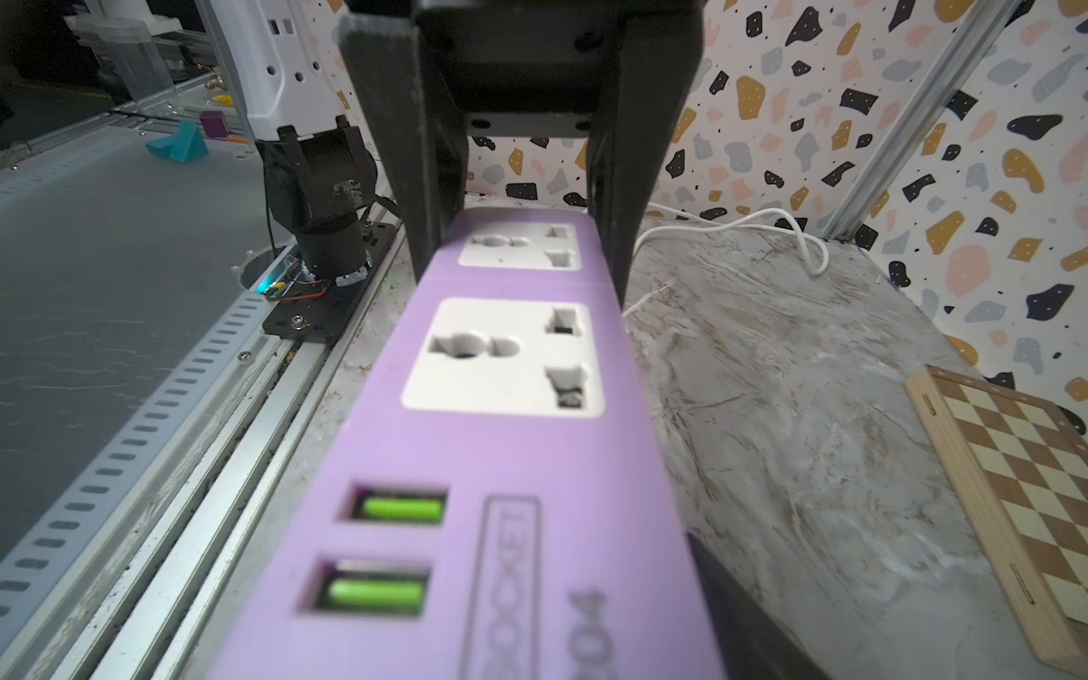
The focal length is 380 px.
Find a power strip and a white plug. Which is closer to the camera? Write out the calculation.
Power strip: pixel (481, 548), depth ≈ 4.3 cm
White plug: pixel (508, 355), depth ≈ 7.0 cm
Compare the depths: 4.3 < 7.0
Closer: power strip
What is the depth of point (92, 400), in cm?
30.0
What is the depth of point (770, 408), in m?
0.374
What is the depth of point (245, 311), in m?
0.380
